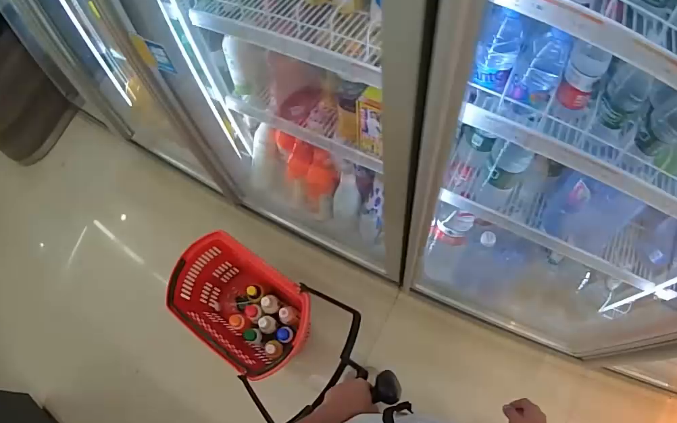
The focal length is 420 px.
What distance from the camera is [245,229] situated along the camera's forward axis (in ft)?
5.616

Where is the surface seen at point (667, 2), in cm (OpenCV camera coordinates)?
(42.0, -28.2, 36.7)

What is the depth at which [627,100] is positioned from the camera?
0.515 m

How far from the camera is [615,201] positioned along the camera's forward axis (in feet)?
2.624

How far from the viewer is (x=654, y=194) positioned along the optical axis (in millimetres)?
597

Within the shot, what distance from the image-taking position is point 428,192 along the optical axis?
1.984ft

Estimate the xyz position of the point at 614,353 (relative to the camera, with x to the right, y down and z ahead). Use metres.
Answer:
(1.011, 0.562, 1.250)

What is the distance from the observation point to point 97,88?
5.190ft

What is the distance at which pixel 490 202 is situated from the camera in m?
0.996

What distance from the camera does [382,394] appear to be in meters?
0.694

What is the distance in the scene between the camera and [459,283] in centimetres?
129.9

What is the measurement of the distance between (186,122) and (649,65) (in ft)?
3.546

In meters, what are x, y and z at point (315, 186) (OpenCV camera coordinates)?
(-0.074, -0.079, 1.326)

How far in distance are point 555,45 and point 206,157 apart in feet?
3.416

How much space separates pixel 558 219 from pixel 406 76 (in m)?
0.679

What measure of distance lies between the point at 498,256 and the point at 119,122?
1683 mm

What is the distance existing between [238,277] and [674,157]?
4.627 ft
